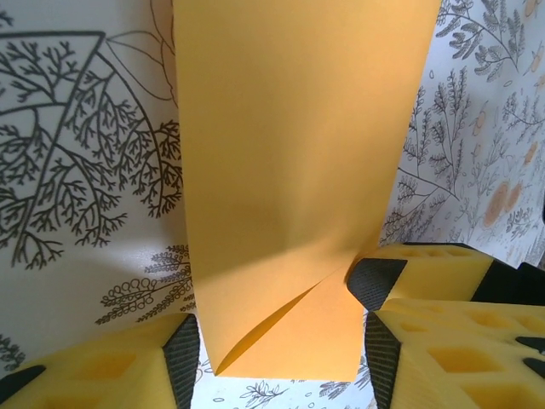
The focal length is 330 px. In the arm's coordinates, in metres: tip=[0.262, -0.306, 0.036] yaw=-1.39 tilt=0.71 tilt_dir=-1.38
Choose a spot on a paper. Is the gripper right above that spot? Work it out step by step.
Paper: at (298, 89)
Spot straight below the gripper: (248, 297)
Error right in the image ≈ 0.016 m
Error up in the image ≈ 0.061 m
Image right, in the arm's axes = (cos(yaw), sin(yaw)) = (cos(-1.39), sin(-1.39)) = (0.180, -0.984)
Image up, in the arm's axes = (-sin(yaw), cos(yaw)) = (0.984, 0.180)
Move = error right × image right + error up × image up = 0.016 × (0.180, -0.984) + 0.061 × (0.984, 0.180) = (0.063, -0.005) m
Target = tip + move = (0.262, -0.306) + (0.063, -0.005) = (0.325, -0.311) m
Length of the move = √(0.063² + (-0.005)²) = 0.063 m
Lined up (within 0.02 m)? 0.063 ≥ 0.02, so no
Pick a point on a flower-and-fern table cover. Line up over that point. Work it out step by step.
Flower-and-fern table cover: at (95, 251)
Spot straight below the gripper: (248, 297)
Error right in the image ≈ -0.036 m
Error up in the image ≈ 0.030 m
Image right, in the arm's axes = (cos(yaw), sin(yaw)) = (cos(-1.39), sin(-1.39)) = (0.180, -0.984)
Image up, in the arm's axes = (-sin(yaw), cos(yaw)) = (0.984, 0.180)
Move = error right × image right + error up × image up = -0.036 × (0.180, -0.984) + 0.030 × (0.984, 0.180) = (0.023, 0.041) m
Target = tip + move = (0.262, -0.306) + (0.023, 0.041) = (0.285, -0.265) m
Length of the move = √(0.023² + 0.041²) = 0.047 m
Lined up before the move (within 0.02 m)? 0.047 ≥ 0.02, so no
